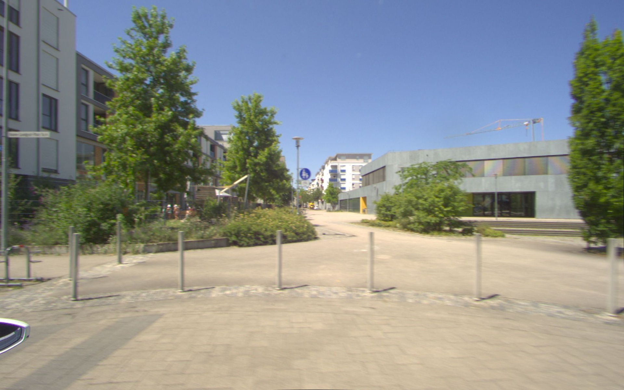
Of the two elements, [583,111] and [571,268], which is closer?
[571,268]

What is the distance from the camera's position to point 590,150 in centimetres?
919

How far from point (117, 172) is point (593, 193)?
15338 millimetres

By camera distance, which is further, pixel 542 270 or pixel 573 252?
pixel 573 252

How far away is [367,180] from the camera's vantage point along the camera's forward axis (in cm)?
5500

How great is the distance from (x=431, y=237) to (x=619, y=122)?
7542 mm

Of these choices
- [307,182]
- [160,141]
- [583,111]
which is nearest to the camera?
[583,111]

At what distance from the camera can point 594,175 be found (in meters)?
9.08

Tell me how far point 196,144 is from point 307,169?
17.9 feet

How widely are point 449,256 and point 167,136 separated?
34.6ft

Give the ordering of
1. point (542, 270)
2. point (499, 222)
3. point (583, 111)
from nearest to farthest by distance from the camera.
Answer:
point (542, 270)
point (583, 111)
point (499, 222)

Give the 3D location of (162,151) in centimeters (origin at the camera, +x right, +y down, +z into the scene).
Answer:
(-583, -186, 1245)

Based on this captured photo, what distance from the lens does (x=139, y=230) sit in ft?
30.2

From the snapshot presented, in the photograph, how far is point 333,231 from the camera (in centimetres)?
1808

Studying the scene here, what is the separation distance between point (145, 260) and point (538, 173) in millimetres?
40559

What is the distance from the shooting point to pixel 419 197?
17.0m

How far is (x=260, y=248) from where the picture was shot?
33.0 feet

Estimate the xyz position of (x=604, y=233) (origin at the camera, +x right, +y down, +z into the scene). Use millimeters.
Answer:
(8417, 891, 9187)

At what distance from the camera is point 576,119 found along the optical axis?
9548mm

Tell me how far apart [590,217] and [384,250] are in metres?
6.07

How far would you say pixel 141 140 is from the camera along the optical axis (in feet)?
41.2

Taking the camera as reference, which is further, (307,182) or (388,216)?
(388,216)

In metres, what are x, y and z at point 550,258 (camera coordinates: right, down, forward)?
(6.37, 1.48, 8.54)
